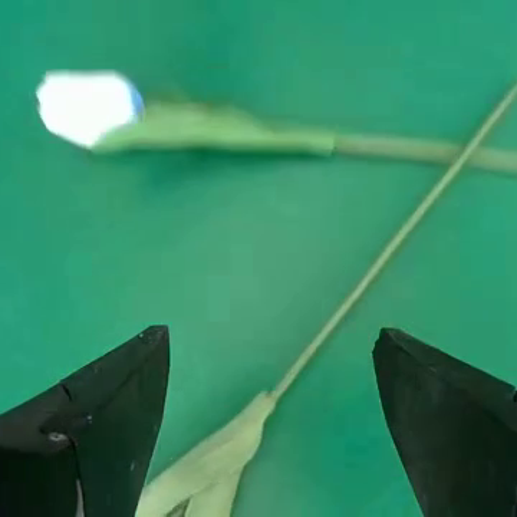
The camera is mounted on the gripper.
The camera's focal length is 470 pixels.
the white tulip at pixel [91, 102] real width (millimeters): 49
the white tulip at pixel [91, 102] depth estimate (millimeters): 219
